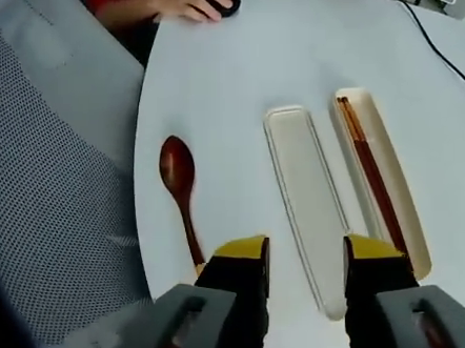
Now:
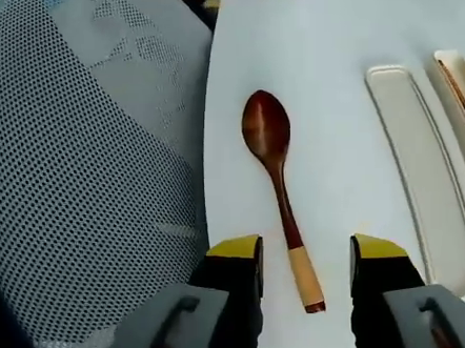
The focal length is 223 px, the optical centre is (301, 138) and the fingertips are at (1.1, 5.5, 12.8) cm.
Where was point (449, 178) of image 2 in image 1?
[336, 211]
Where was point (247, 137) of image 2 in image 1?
[162, 173]
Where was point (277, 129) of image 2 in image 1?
[183, 170]
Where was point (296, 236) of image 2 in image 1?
[198, 254]
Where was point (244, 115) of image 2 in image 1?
[161, 156]
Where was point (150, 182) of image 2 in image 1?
[88, 192]
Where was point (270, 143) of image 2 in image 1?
[178, 181]
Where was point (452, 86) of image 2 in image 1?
[352, 124]
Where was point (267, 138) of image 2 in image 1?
[176, 176]
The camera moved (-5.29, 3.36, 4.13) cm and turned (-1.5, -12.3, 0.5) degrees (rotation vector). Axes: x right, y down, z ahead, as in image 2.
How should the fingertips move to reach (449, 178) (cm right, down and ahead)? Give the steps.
Same point in image 1: (336, 211)
Lens distortion: too large to triangulate
Estimated depth ≈ 17.0 cm
Right of the camera ≈ 13.5 cm
Down from the camera ≈ 3.6 cm
From the fingertips = (right, down, depth) − fingertips = (13.5, 3.6, 17.0) − (1.1, 5.5, 12.8) = (12.4, -1.9, 4.2) cm
Is that point where the fingertips would close? no
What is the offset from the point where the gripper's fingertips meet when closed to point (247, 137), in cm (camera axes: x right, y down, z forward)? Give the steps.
Same point in image 1: (162, 173)
Lens distortion: too large to triangulate
Estimated depth ≈ 18.0 cm
Right of the camera = (x − centre x) × depth / focal length = (247 − 301) × 18.0 / 223 = -4.4 cm
Down from the camera = (y − centre y) × depth / focal length = (137 − 138) × 18.0 / 223 = -0.1 cm
From the fingertips = (right, down, depth) − fingertips = (-4.4, -0.1, 18.0) − (1.1, 5.5, 12.8) = (-5.5, -5.6, 5.2) cm
Is that point where the fingertips would close? no
